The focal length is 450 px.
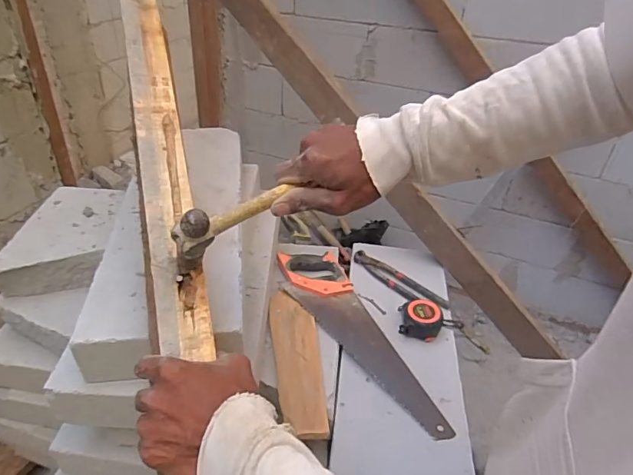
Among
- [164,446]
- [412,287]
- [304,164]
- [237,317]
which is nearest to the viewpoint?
[164,446]

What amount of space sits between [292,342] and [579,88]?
1.779 ft

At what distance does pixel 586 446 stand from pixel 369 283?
628 millimetres

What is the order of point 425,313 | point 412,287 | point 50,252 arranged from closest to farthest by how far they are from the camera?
point 50,252 < point 425,313 < point 412,287

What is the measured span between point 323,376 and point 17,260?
533 mm

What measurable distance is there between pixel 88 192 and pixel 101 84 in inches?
76.72

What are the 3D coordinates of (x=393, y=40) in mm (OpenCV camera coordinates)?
(281, -725, 1688)

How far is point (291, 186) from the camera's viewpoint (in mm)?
460

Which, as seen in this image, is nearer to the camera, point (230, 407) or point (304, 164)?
point (230, 407)

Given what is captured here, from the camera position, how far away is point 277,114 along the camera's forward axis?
2.029 m

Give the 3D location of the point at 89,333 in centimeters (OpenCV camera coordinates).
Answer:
(-26.4, 11.1, 50.8)

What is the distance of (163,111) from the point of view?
0.570 meters

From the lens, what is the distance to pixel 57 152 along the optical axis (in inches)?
52.10

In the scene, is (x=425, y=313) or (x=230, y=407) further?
(x=425, y=313)

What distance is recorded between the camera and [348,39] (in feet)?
5.660

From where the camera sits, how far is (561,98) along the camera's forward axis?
1.370 ft

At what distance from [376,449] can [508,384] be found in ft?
4.004

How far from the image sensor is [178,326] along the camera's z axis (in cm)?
44.5

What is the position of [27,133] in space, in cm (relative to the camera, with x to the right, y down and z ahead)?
(-81.2, -29.2, 121.5)

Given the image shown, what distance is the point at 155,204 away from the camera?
1.639 feet

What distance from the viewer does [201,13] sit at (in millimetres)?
1753

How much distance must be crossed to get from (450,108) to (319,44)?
1.480 metres

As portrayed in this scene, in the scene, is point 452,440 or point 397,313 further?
point 397,313
